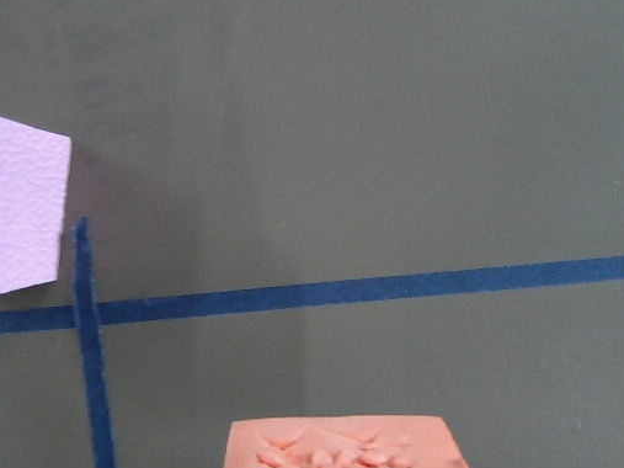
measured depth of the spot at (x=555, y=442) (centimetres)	24.0
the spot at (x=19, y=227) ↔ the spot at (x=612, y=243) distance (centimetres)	23.0
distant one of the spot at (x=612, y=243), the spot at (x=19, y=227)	spot at (x=612, y=243)
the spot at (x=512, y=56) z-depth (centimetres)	23.4
